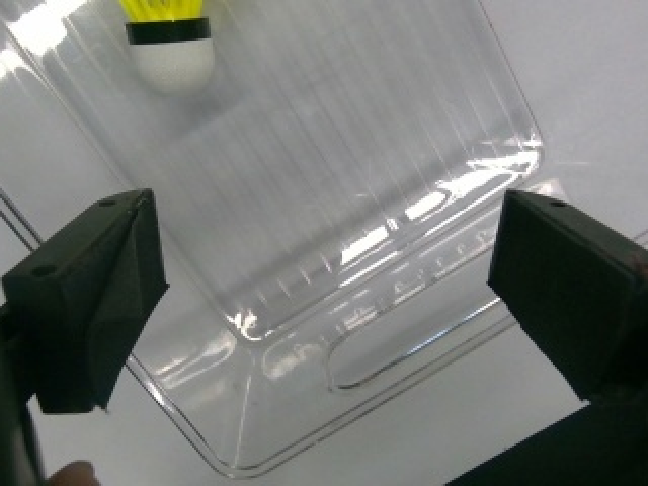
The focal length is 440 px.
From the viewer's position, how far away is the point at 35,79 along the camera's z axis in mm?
157

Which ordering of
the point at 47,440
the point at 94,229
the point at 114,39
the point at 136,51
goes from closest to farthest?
the point at 94,229 < the point at 136,51 < the point at 114,39 < the point at 47,440

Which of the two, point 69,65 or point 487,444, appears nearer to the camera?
point 69,65

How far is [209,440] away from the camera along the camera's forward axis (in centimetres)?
20.1

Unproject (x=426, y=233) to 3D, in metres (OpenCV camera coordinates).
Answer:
(0.044, -0.004, 0.190)

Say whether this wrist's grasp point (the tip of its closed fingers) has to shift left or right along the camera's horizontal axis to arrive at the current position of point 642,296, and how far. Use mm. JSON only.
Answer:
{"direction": "right", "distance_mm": 49}

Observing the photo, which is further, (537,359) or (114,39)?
(537,359)

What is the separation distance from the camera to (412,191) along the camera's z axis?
0.606 ft

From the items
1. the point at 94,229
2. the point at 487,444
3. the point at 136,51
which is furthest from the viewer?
the point at 487,444

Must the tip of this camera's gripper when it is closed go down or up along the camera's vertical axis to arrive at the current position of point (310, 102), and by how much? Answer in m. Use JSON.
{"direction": "up", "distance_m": 0.050}

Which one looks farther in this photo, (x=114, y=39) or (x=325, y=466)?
(x=325, y=466)

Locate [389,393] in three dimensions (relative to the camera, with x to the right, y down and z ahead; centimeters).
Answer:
(3.1, 7.1, 20.7)

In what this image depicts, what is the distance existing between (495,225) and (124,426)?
187mm

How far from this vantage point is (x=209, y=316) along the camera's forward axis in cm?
18.7

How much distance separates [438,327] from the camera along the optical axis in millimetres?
202

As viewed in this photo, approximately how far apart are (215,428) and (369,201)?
0.125 meters

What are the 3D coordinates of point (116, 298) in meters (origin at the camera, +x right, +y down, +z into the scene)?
(-0.040, 0.011, 0.082)

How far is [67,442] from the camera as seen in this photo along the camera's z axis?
0.633ft

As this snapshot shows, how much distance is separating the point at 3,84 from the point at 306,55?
112mm

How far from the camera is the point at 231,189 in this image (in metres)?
0.175

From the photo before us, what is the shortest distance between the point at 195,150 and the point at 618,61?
0.572 feet

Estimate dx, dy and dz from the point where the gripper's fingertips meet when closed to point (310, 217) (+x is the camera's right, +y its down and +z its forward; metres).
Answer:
(-0.006, -0.006, 0.074)

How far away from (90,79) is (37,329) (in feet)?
0.411

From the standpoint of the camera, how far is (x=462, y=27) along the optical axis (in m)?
0.171

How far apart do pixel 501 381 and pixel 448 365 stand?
2.9cm

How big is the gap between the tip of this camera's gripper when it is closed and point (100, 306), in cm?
5.4

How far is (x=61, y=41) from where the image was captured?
0.155 m
